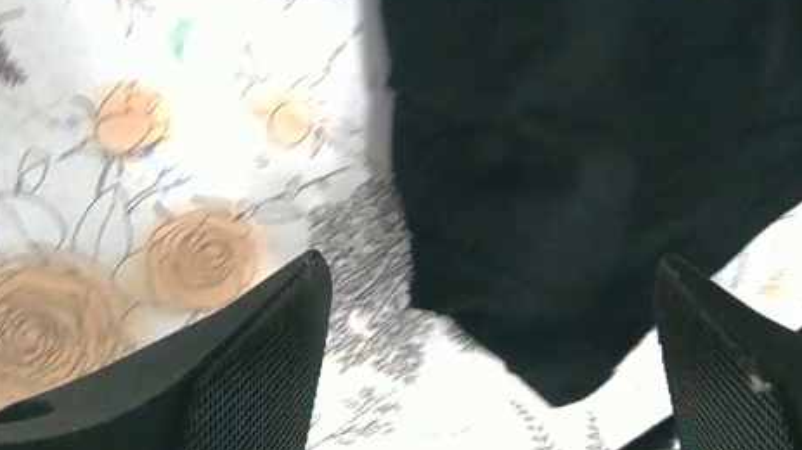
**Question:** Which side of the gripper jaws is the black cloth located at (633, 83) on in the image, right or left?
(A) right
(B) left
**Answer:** A

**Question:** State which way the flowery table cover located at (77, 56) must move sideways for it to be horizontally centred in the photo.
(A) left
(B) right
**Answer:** B

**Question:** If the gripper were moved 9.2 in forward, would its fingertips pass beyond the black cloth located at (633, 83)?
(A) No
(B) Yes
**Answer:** B

